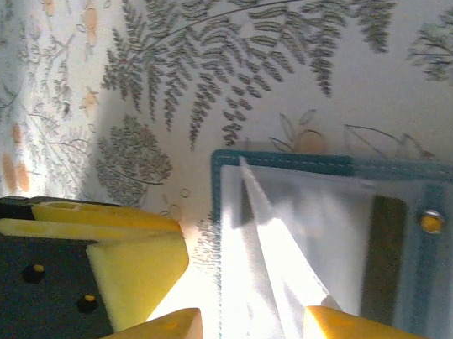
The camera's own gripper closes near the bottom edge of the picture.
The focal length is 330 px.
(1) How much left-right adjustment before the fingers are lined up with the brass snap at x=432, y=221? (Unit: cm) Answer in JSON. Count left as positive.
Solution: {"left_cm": -4.8}
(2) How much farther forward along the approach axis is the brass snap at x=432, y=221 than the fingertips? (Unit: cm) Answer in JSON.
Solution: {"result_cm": 0.6}
